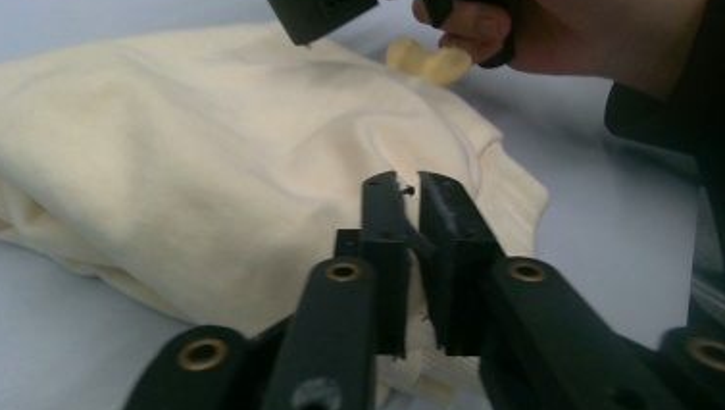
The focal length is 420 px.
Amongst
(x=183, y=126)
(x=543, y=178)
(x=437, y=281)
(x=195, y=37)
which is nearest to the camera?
(x=437, y=281)

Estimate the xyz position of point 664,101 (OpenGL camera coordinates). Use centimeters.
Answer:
(17.0, 5.8, -23.2)

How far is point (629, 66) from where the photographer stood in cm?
22.4

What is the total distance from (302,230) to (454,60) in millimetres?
147

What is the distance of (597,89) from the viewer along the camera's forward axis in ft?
1.05

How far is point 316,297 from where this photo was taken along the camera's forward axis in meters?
0.07

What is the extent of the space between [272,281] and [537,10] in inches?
7.91

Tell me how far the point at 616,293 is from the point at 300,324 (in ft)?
0.64

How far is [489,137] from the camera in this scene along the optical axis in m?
0.17

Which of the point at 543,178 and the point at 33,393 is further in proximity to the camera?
the point at 543,178

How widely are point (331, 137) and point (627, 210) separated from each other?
0.20 meters

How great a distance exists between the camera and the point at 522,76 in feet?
1.03

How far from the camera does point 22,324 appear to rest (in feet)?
0.46

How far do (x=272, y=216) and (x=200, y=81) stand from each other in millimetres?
90

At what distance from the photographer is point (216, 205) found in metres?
0.12

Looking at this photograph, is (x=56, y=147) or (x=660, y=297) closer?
(x=56, y=147)

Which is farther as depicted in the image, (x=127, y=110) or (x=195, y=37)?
(x=195, y=37)

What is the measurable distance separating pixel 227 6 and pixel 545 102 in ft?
0.78

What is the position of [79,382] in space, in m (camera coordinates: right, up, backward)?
(-0.091, -0.057, -0.134)

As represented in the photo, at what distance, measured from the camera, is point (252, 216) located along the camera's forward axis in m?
0.11

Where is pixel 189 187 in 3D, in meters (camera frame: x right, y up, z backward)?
(-0.052, 0.005, -0.127)

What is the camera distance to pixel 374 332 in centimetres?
6.3

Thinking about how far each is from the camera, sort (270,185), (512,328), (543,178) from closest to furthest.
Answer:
(512,328) → (270,185) → (543,178)
